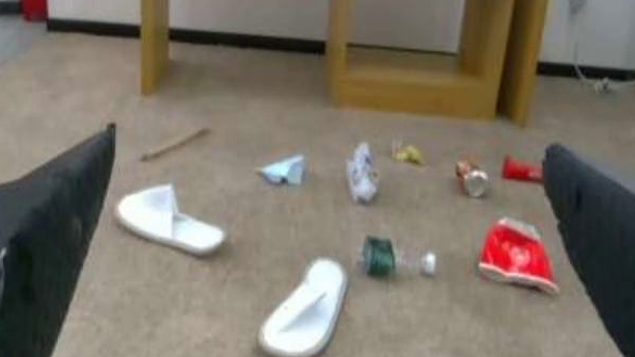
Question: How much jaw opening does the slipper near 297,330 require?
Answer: About 9 centimetres.

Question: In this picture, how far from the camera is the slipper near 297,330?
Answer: Roughly 83 centimetres.

